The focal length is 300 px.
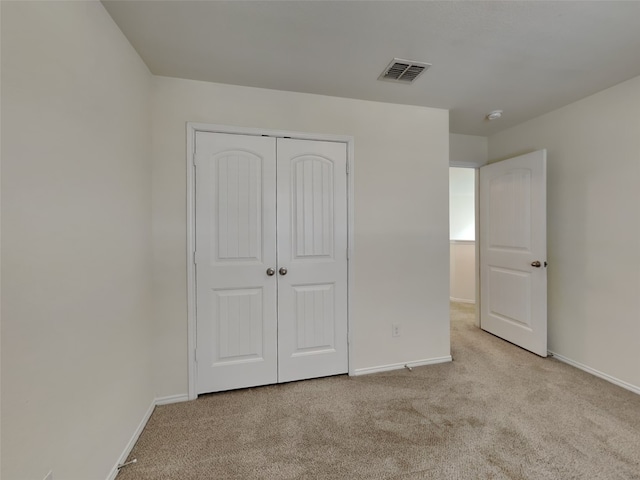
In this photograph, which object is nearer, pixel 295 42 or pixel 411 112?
pixel 295 42

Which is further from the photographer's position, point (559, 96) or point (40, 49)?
point (559, 96)

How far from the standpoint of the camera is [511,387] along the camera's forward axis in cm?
228

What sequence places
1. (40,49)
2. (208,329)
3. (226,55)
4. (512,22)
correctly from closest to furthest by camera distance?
(40,49) < (512,22) < (226,55) < (208,329)

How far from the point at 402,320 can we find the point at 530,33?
2169mm

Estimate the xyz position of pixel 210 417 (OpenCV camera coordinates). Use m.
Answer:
(-0.72, 1.17, 1.95)

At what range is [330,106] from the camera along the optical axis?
244cm

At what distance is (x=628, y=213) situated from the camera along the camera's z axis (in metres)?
2.28

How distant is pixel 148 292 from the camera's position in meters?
1.99

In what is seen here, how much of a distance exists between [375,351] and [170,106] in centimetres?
252

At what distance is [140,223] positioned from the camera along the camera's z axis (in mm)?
1863

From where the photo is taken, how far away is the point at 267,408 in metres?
2.05

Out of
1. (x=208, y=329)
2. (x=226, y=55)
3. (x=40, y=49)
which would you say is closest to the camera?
(x=40, y=49)

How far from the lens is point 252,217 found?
227cm

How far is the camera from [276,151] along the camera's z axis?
231 centimetres

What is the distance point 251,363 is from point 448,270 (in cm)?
190

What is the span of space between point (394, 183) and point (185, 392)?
7.67 feet

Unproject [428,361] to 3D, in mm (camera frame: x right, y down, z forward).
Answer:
(995, 1114, 2705)

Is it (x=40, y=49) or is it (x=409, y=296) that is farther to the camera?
(x=409, y=296)

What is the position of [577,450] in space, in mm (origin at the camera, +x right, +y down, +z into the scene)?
(1415, 1157, 1622)

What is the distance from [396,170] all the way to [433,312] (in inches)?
52.9

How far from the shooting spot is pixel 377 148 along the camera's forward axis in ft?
8.38

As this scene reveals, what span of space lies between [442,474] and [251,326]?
1.50 meters
